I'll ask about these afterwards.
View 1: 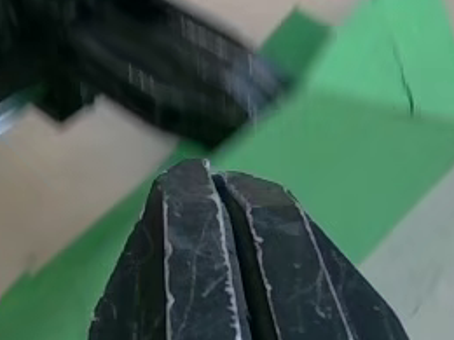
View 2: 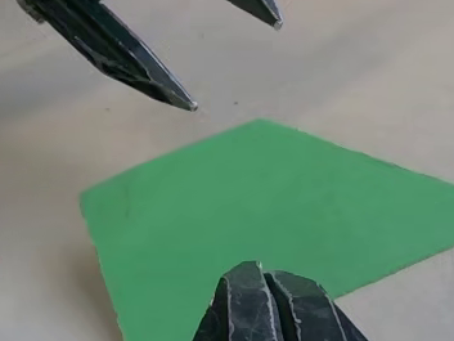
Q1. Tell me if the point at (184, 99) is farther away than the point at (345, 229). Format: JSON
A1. {"result": true}

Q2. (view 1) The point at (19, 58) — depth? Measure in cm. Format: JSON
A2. {"result_cm": 17.6}

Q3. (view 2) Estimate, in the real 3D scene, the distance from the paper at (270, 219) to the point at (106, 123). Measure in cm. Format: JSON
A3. {"result_cm": 10.8}

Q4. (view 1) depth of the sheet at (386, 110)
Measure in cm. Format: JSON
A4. {"result_cm": 17.8}

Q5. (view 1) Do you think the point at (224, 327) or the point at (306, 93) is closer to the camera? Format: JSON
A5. {"result": "point at (224, 327)"}

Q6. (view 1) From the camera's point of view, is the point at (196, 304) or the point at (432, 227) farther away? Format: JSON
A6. {"result": "point at (432, 227)"}

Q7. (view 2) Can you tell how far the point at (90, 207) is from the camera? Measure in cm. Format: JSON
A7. {"result_cm": 19.6}

